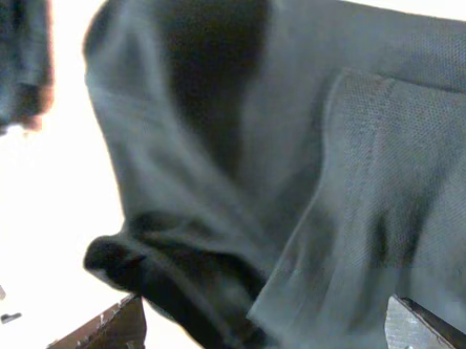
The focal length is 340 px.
Q1. How far must the arm move sideways so the gripper is aligned with the black fabric @ 439,182? In mm, please. No need to be exact.
A1. right: 54

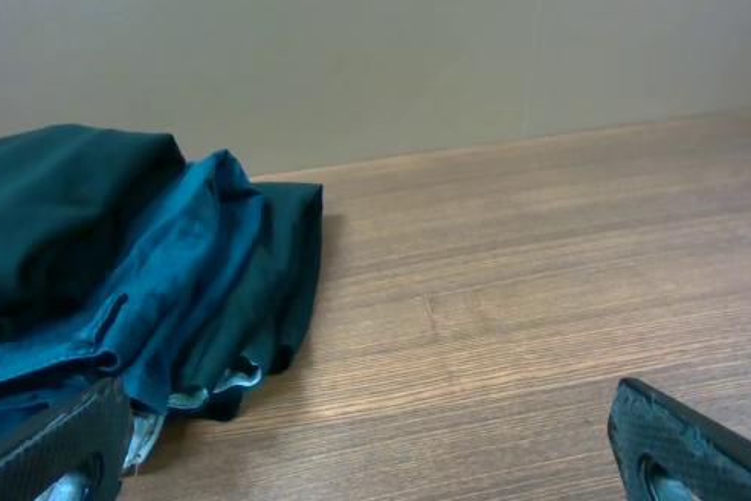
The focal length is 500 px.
Q2. How far must the arm move sideways so the gripper is aligned with the black fabric @ 12,210? In mm, please. No need to be exact.
A2. left: 188

